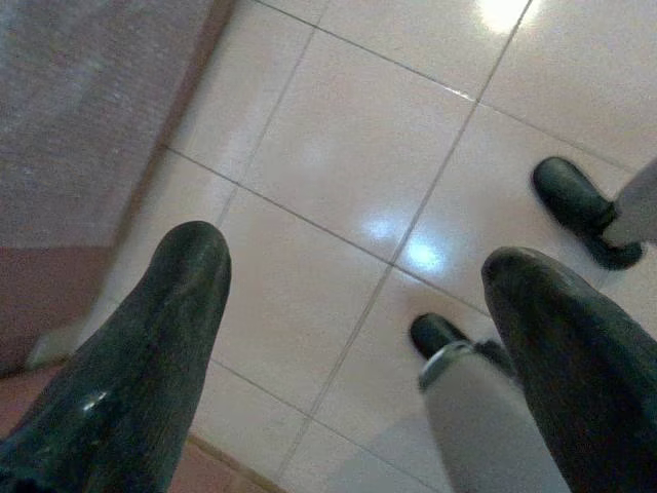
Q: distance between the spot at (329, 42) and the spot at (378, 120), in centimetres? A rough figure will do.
14 cm

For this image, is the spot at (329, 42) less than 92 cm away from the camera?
Yes

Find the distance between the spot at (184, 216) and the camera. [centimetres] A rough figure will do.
67 cm

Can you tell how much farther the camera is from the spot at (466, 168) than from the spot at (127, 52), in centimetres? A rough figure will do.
16 cm

